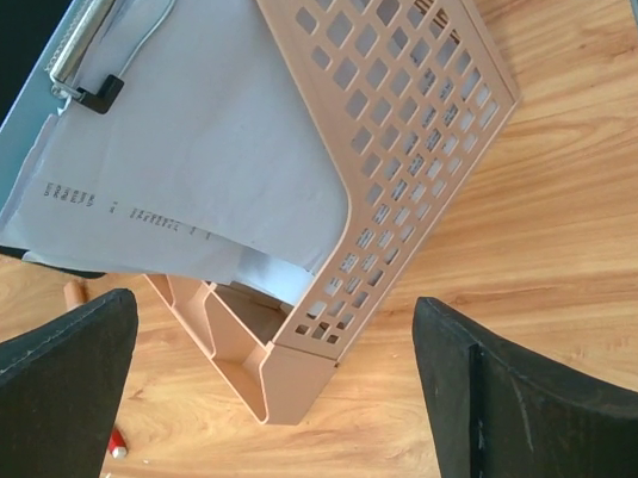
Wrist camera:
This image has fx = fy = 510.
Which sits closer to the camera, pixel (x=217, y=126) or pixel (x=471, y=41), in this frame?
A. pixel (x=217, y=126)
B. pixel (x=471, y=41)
A
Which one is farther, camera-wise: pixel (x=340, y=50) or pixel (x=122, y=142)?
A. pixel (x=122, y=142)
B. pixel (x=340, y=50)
B
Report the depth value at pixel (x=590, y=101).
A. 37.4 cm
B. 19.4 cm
A
